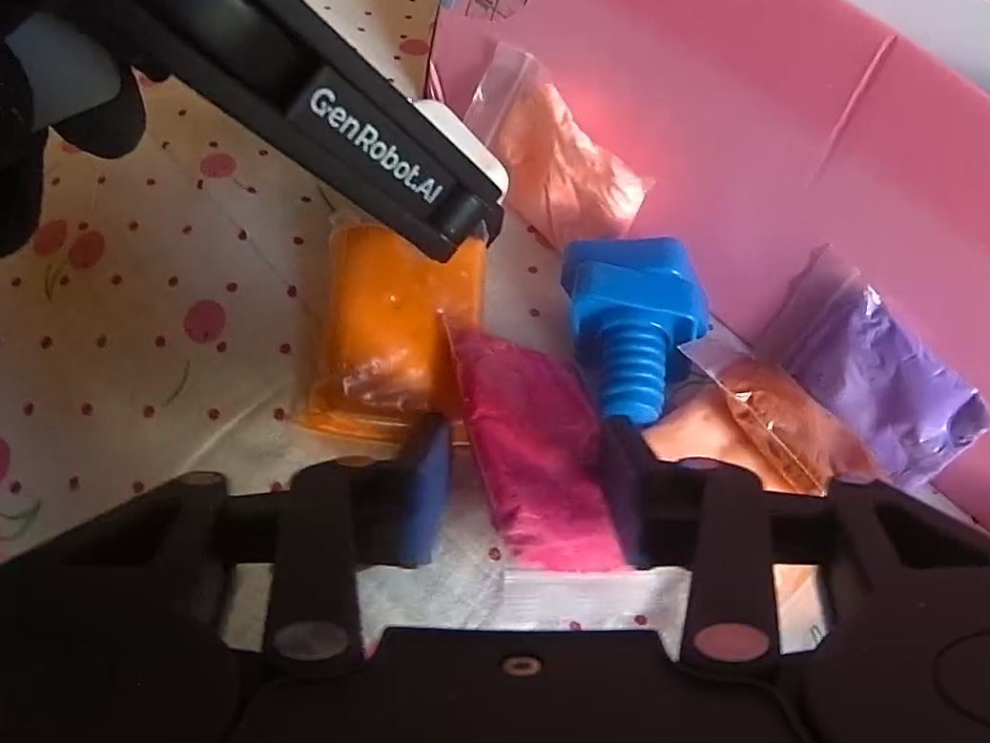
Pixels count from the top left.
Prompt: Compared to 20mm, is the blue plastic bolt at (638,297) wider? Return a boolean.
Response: true

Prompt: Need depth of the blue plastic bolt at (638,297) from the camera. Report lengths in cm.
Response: 17.7cm

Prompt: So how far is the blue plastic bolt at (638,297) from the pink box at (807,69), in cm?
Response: 7.1cm

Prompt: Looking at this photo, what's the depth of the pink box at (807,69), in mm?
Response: 160mm

